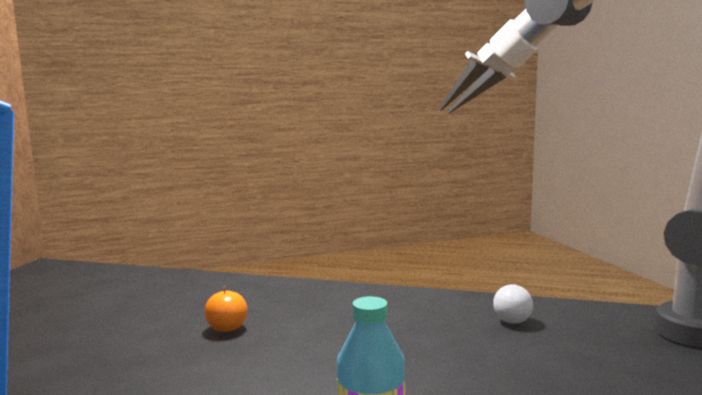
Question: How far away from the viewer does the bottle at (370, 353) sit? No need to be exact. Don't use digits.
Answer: twenty-one inches

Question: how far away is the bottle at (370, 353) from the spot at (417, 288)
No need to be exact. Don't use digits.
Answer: twenty-two inches

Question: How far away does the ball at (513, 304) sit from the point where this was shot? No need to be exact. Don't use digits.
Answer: thirty-five inches

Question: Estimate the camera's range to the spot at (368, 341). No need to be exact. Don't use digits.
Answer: twenty-one inches

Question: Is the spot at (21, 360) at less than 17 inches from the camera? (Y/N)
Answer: N

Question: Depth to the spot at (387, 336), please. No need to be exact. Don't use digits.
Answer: twenty-one inches

